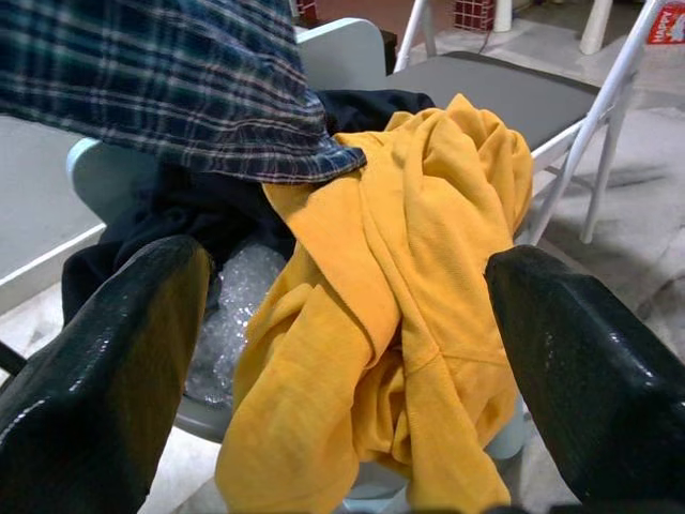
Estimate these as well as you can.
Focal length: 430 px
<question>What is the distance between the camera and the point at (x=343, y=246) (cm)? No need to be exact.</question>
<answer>24 cm</answer>
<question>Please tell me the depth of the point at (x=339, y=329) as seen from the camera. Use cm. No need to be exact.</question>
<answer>21 cm</answer>
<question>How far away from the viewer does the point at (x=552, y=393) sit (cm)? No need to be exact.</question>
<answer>8 cm</answer>
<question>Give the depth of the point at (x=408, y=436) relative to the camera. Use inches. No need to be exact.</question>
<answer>9 in</answer>
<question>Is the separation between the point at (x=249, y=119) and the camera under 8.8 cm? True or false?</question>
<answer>false</answer>
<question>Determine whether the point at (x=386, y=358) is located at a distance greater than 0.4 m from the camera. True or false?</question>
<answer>false</answer>
